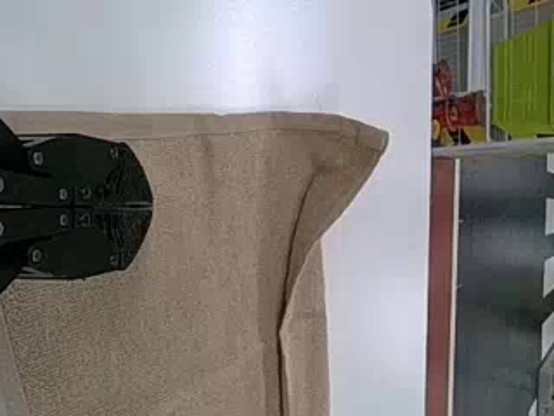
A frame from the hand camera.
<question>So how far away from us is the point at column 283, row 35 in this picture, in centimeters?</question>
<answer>It's about 35.6cm away.</answer>
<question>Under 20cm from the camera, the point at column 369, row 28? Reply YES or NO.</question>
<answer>NO.</answer>
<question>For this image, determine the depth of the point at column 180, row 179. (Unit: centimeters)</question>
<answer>Its depth is about 29.4cm.</answer>
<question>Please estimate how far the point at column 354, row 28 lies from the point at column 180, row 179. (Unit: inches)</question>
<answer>11.0in</answer>
